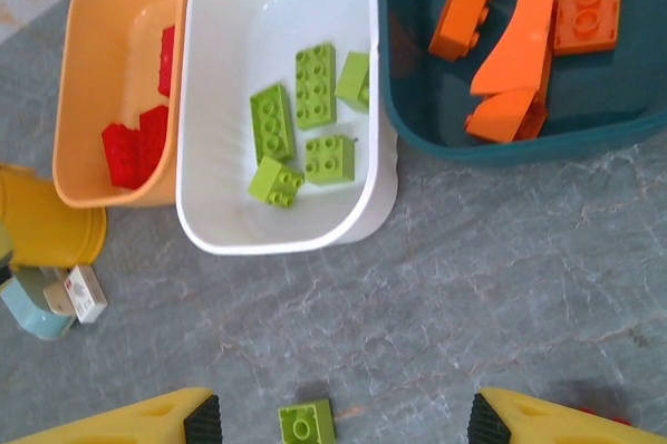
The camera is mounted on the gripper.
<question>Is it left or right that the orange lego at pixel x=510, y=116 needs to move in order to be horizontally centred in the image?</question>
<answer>left</answer>
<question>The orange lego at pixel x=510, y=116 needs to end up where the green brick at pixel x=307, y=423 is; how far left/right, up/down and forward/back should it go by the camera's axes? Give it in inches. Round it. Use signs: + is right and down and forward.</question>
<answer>-5, 8, 2</answer>
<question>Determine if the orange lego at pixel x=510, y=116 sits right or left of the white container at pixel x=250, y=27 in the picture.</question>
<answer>right</answer>
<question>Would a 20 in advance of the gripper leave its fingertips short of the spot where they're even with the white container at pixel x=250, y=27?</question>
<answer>no</answer>
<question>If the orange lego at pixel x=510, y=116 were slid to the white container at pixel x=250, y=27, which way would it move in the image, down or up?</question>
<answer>up</answer>
